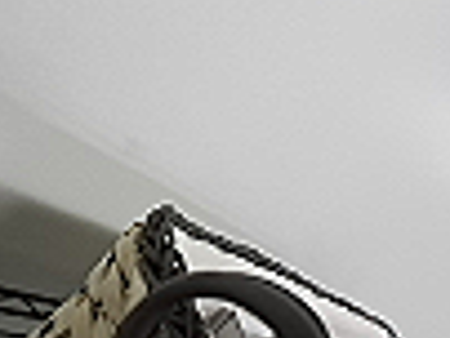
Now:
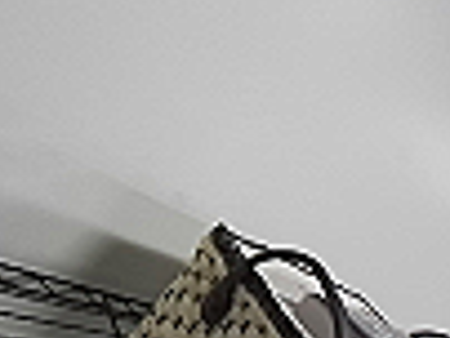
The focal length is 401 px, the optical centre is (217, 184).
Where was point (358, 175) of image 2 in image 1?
[402, 146]
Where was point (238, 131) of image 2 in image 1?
[233, 45]
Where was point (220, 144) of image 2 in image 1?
[200, 63]
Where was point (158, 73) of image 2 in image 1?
out of view
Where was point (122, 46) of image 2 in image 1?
out of view
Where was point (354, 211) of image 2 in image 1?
[384, 194]
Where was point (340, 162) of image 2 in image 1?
[383, 122]
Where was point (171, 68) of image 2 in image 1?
out of view
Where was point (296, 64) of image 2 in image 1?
out of view
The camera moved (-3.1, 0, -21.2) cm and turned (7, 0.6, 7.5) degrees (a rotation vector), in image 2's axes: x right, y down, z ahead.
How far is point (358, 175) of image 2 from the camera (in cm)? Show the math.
Match in image 1: (402, 146)
Lens distortion: small
With the camera's turn undone = (402, 146) rotated by (-7, -0.6, -7.5) degrees = (392, 172)
Shift in x = 392 − 358 = 34 px
Pixels from centre = 392 − 217 = 175 px
Depth = (focal length × move right − pixels from centre × move ahead) / shift = (401 × (-3.1) − 175 × (-21.2)) / 34 = (-1243.1 − (-3710)) / 34 = 2466.9 / 34 = 72.6 cm
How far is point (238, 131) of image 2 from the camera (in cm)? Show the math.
Match in image 1: (233, 45)
Lens distortion: small
With the camera's turn undone = (233, 45) rotated by (-7, -0.6, -7.5) degrees = (214, 97)
Shift in y = 97 − 131 = -34 px
Pixels from centre = 97 − 184 = -87 px
Depth = (focal length × move down − pixels from centre × move ahead) / shift = (401 × 0 − (-87) × (-21.2)) / (-34) = (0 − 1844.4) / (-34) = -1844.4 / (-34) = 54.2 cm
